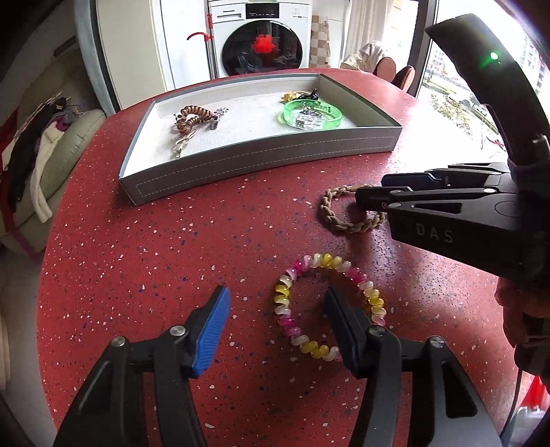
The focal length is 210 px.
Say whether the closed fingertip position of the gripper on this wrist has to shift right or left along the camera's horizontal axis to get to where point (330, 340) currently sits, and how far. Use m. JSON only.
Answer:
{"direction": "right", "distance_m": 0.031}

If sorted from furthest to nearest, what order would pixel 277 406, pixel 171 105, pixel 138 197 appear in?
pixel 171 105, pixel 138 197, pixel 277 406

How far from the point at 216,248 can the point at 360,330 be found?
10.8 centimetres

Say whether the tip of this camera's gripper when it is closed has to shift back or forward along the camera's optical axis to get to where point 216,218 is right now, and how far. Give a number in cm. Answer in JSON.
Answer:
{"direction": "forward", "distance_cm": 2.9}

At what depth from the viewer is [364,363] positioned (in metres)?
0.062

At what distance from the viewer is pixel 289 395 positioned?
0.094 meters

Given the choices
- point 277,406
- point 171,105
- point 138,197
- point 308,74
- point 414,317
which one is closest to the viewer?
point 277,406

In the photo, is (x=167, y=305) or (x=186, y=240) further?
(x=186, y=240)

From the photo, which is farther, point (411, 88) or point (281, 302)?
point (411, 88)

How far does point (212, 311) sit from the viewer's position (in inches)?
3.53

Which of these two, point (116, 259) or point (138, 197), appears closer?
point (116, 259)

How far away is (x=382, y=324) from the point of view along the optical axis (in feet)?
0.365

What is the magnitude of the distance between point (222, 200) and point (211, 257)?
0.170 ft

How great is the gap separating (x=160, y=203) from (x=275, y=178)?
107 millimetres

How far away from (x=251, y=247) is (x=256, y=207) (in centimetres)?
3.6

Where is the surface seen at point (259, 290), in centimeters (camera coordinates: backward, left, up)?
(-12.9, 1.1, -3.5)

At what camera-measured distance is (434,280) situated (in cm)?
12.9

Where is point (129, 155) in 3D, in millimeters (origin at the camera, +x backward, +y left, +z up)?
(-162, 146, 78)

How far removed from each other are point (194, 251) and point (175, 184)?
6.6cm

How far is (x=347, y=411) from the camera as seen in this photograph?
0.282 ft

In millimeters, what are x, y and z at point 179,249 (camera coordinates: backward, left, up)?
(-144, 72, -10)

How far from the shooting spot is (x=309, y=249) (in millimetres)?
145

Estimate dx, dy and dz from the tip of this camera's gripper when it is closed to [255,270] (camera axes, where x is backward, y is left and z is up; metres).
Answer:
(-0.006, 0.014, 0.012)

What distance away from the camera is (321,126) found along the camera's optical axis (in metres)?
0.216

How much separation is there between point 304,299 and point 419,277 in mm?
90

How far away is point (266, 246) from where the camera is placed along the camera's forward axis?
0.479ft

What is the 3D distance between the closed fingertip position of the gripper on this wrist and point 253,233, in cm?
4.5
